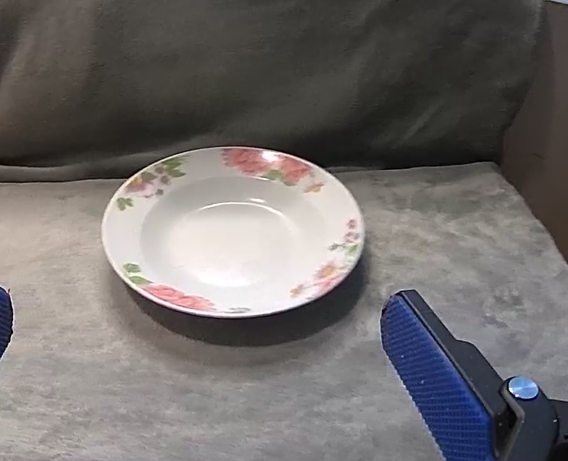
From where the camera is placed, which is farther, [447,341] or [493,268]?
[493,268]

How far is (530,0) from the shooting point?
0.335 metres

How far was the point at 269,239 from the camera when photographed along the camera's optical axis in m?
0.328

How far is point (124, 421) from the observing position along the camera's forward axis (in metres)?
0.211

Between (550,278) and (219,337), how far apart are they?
25.9 cm

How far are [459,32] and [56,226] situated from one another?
0.383m

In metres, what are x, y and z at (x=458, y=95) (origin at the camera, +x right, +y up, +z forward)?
(0.170, 0.120, 0.386)

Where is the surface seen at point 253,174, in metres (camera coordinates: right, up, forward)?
(-0.025, 0.047, 0.366)

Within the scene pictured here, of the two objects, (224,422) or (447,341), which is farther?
(224,422)

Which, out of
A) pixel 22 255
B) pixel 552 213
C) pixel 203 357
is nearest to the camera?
pixel 203 357

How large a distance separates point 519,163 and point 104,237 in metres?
0.439

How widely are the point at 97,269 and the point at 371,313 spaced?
19.0 centimetres

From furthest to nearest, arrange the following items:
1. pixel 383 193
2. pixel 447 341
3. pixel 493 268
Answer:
1. pixel 383 193
2. pixel 493 268
3. pixel 447 341

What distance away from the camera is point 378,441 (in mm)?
216

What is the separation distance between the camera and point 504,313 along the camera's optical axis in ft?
0.949

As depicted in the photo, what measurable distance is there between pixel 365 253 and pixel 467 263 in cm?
8.3

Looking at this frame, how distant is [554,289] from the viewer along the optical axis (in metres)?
0.303

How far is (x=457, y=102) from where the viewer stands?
0.391m

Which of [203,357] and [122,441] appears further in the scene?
[203,357]

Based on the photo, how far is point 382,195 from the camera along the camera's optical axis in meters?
0.386

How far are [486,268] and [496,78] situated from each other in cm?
18.4

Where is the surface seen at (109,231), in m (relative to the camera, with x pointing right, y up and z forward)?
(-0.116, -0.003, 0.283)

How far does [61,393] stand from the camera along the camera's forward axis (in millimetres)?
217
